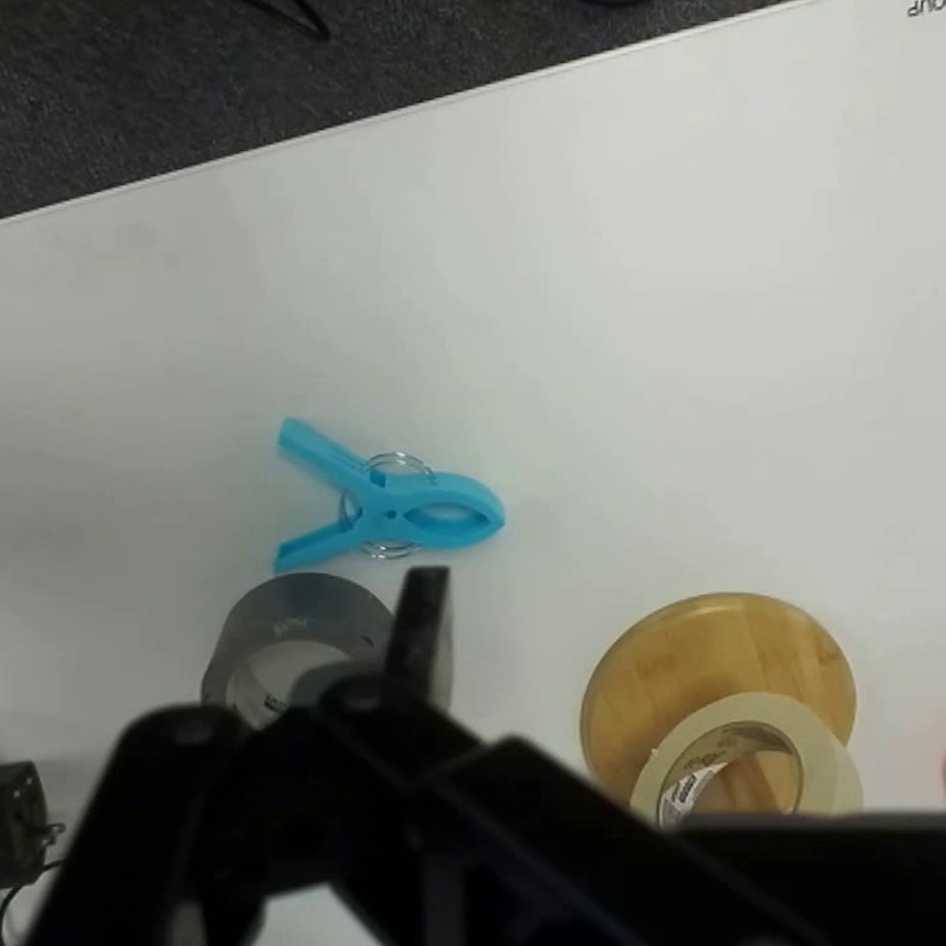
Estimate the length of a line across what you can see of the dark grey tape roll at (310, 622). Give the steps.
Real size ~ 10.0 cm
Opposite edges: (203, 684), (378, 598)
Apparent size = sqrt((378 - 203)**2 + (684 - 598)**2) = 195 px
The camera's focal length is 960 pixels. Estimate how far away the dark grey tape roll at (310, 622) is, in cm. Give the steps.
Depth = focal length * real size / apparent size = 960 * 10.0 / 195 = 49.2 cm
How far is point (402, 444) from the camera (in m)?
0.509
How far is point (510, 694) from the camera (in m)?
0.575
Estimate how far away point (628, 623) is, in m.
0.562
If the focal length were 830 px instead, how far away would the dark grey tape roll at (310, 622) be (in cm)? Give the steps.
Depth = focal length * real size / apparent size = 830 * 10.0 / 195 = 42.6 cm
